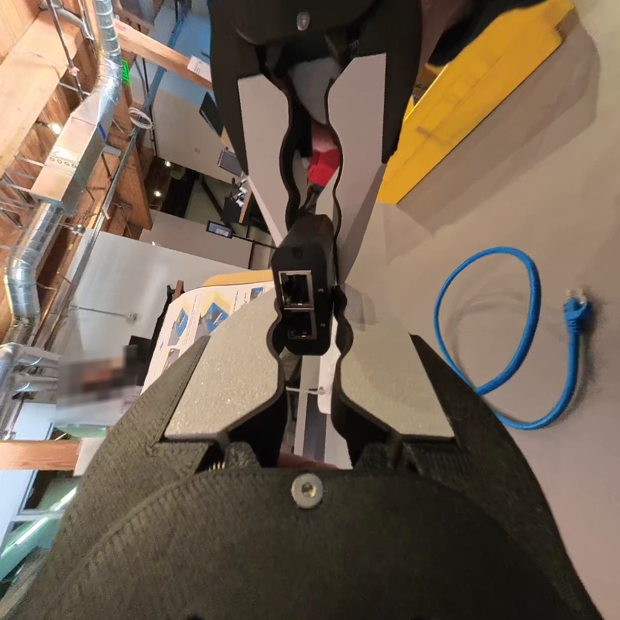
- Determine the distance from the grey table at (503, 201) to the yellow block at (470, 100). A rough figure will do. Don't use digits.
- Fourteen centimetres.
- What's the camera's distance to the yellow block at (470, 100)? A rough figure will do. Don't use digits.
- Thirty-three centimetres.
- Please report the distance between the lens and the small black switch at (303, 255). A rough figure will do. Don't use digits.
- Ten centimetres.
